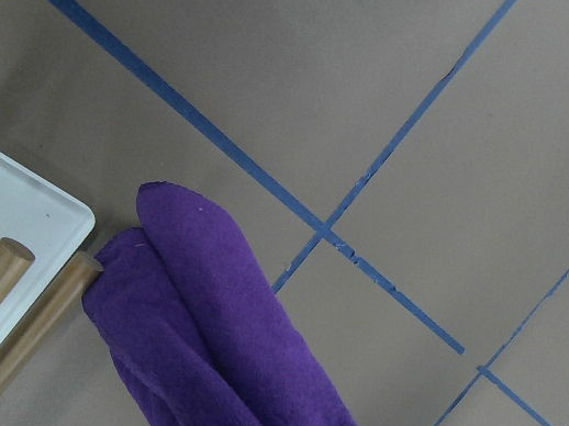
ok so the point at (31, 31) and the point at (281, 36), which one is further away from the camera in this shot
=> The point at (281, 36).
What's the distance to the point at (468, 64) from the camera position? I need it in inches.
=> 18.2 inches.
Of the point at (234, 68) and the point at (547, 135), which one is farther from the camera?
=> The point at (547, 135).
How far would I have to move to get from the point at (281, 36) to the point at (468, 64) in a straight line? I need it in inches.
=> 7.6 inches.
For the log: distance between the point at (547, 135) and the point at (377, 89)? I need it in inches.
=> 9.8 inches.
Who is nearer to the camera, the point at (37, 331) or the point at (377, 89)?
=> The point at (37, 331).
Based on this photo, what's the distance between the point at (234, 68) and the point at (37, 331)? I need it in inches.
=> 8.3 inches.
